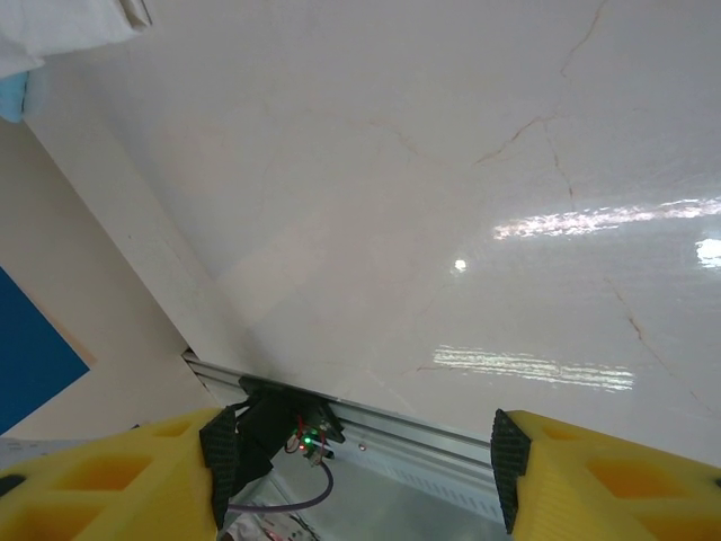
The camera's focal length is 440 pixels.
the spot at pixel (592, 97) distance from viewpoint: 17 centimeters
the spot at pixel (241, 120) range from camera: 30 centimeters
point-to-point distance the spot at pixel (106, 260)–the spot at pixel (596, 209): 75 centimeters
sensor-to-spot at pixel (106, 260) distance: 73 centimeters
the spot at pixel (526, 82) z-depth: 18 centimeters
